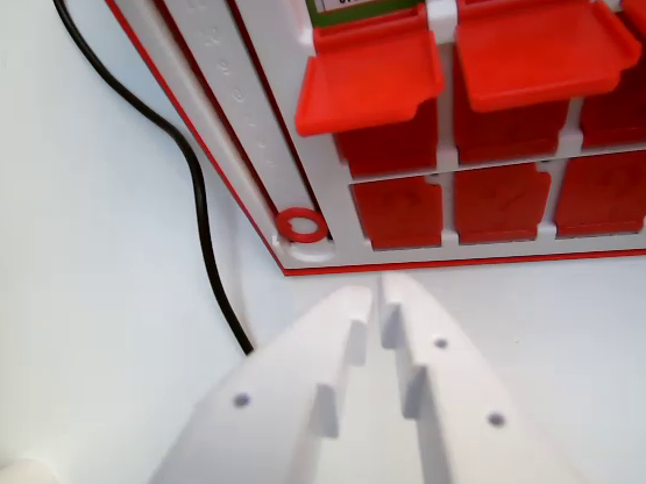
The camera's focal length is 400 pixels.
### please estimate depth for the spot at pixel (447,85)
Roughly 9.6 cm.

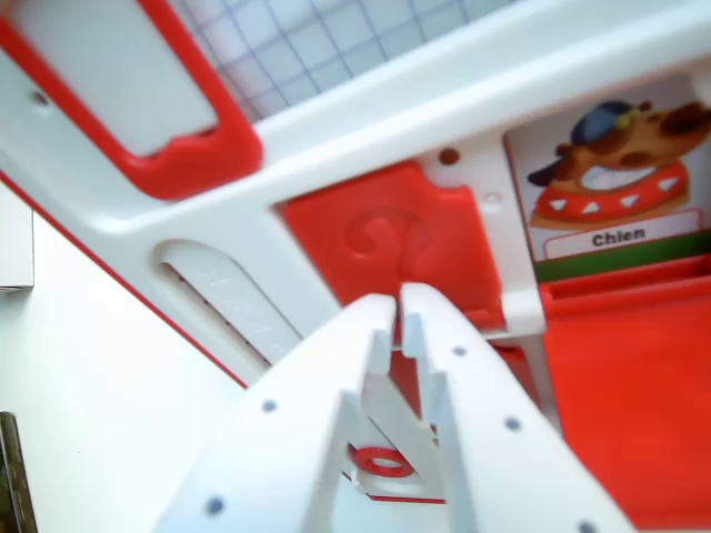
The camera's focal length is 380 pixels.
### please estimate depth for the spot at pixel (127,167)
Roughly 6.4 cm.

